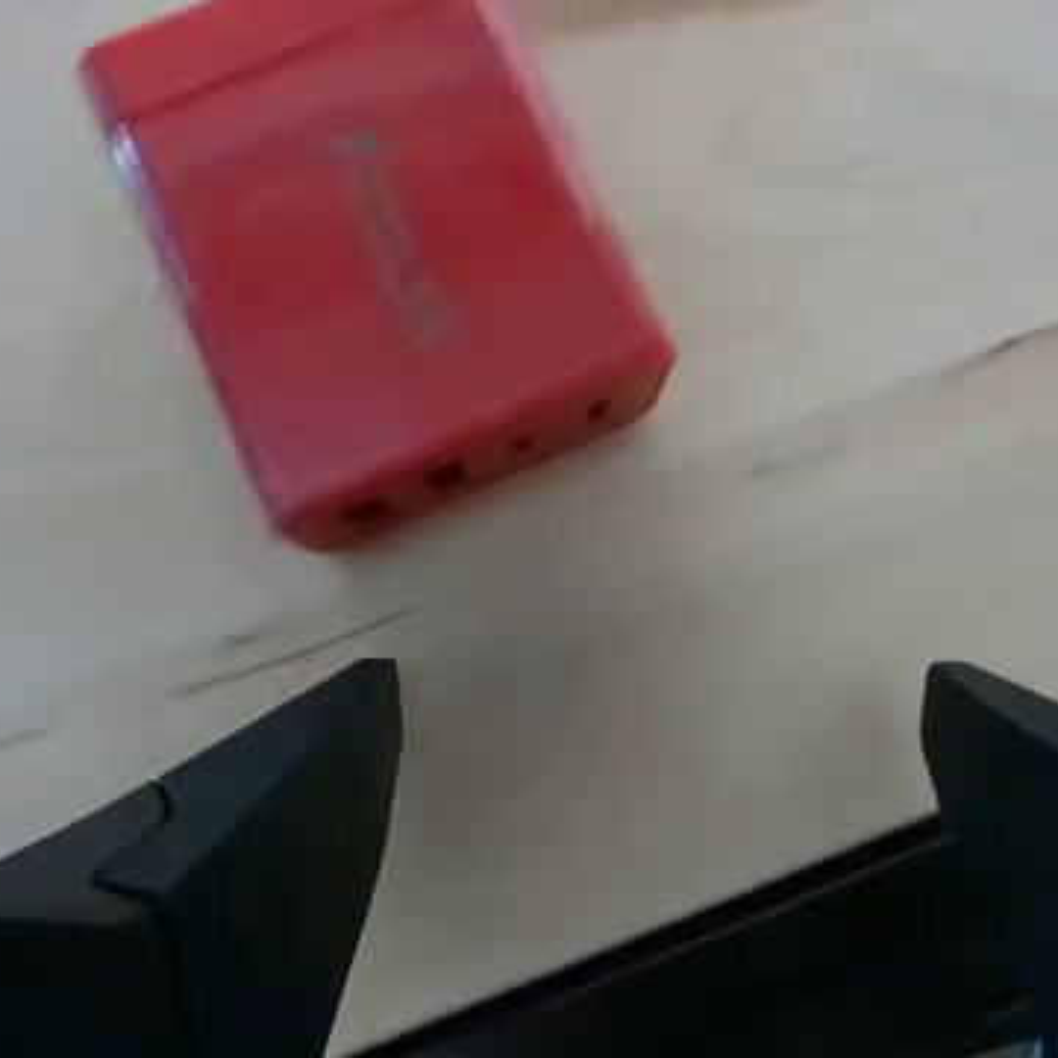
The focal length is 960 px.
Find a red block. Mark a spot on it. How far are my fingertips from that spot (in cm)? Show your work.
Where the fingertips would meet: at (659, 702), depth ~ 11.0 cm
Red block: at (371, 265), depth ~ 9.7 cm
Ahead = object depth - fingertip depth = 9.7 - 11.0 = -1.3 cm
Right of the fingertips ~ -3.0 cm
Down from the fingertips ~ -4.7 cm
Distance = sqrt(ahead**2 + right**2 + down**2) = sqrt((-1.3)**2 + (-3.0)**2 + (-4.7)**2) = 5.7 cm
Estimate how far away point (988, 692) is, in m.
0.092
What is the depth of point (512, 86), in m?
0.101
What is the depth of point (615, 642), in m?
0.122
